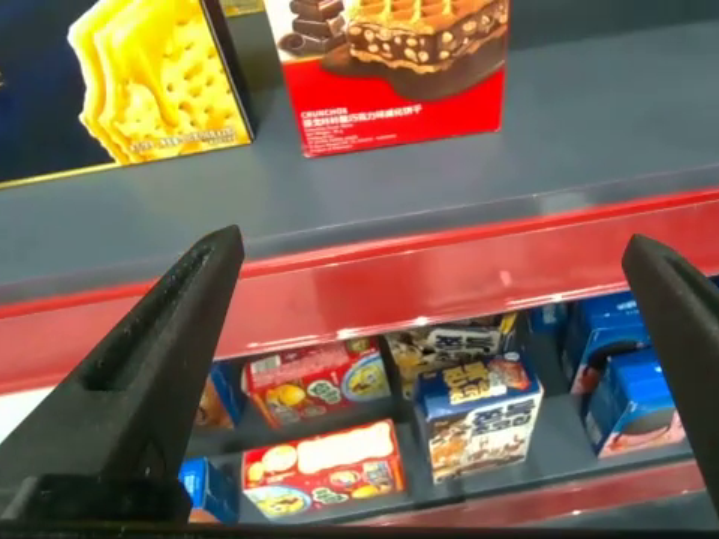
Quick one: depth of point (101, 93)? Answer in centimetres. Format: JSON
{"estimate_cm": 22.0}
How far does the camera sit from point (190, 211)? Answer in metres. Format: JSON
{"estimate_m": 0.217}
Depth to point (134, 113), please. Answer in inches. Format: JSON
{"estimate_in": 8.9}
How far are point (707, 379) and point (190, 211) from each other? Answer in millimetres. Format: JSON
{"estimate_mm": 195}
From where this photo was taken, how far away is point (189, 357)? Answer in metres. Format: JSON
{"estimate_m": 0.097}
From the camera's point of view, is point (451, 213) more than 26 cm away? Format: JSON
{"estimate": false}
